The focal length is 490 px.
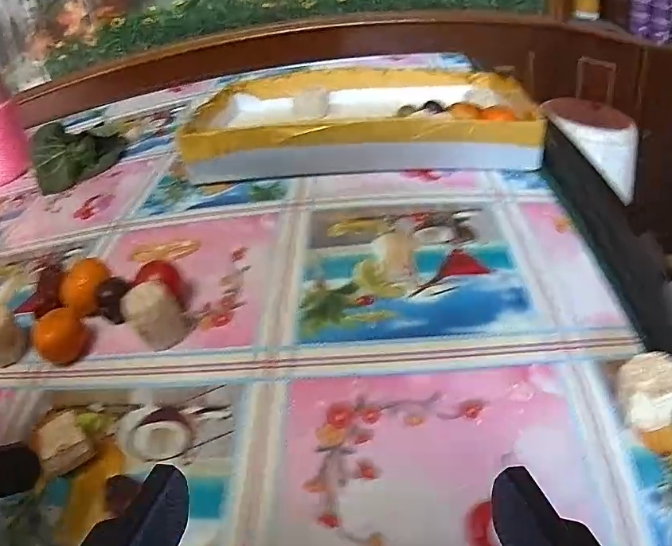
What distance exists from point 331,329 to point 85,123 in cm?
56.5

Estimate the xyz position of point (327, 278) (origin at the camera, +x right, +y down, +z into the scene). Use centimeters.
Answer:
(-0.5, 0.3, 28.1)

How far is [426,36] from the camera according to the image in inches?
47.42

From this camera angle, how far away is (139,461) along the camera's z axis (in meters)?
0.193

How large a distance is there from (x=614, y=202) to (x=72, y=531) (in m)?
0.385

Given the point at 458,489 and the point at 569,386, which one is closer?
the point at 458,489

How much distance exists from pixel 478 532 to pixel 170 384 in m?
0.159

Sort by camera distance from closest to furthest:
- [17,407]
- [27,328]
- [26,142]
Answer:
[17,407], [27,328], [26,142]

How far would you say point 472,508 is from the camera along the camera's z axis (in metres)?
0.161

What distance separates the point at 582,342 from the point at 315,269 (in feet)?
0.509

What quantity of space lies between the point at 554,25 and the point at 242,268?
129.1cm

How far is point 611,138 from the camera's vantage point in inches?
39.43

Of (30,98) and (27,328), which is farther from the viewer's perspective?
(30,98)

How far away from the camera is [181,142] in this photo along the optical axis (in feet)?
1.217

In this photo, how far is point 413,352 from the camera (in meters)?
0.229

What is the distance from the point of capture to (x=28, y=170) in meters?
0.545

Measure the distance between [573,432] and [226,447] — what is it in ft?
0.491

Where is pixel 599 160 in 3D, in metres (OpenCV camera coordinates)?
(0.620, -0.286, 1.023)

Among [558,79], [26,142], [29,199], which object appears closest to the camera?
[29,199]

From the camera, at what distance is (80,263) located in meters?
0.277

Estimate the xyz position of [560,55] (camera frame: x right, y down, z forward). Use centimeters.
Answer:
(63.6, -65.1, 121.2)

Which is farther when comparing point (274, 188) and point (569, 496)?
point (274, 188)

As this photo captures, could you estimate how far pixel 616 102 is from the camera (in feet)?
3.871
